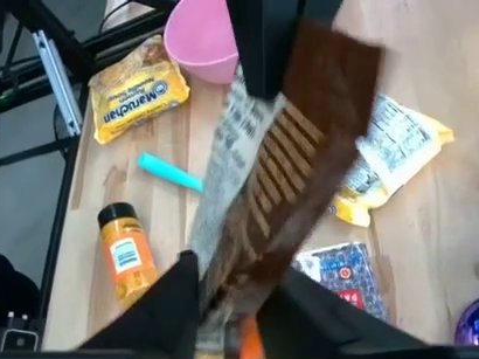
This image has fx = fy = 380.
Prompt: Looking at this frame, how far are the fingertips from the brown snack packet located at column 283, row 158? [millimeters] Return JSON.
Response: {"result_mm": 44}

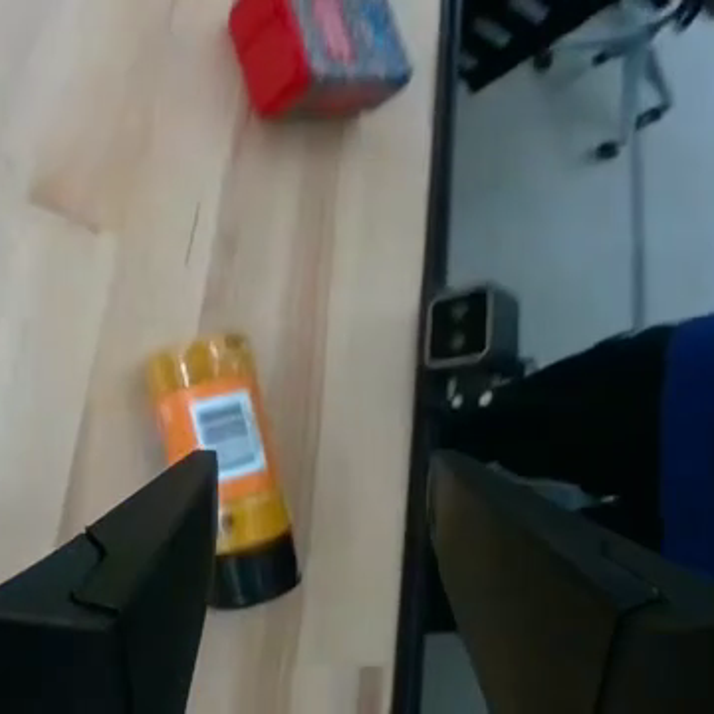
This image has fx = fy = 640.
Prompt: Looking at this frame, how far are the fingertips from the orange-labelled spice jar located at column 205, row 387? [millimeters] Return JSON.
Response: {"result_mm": 154}

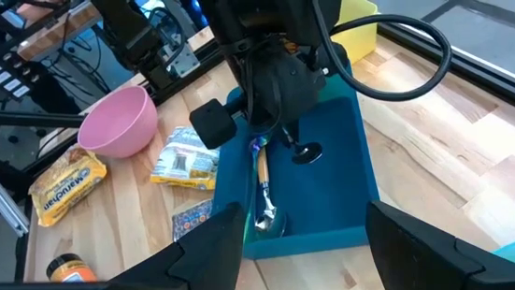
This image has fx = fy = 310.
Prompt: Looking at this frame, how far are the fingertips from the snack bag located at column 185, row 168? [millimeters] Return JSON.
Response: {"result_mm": 367}

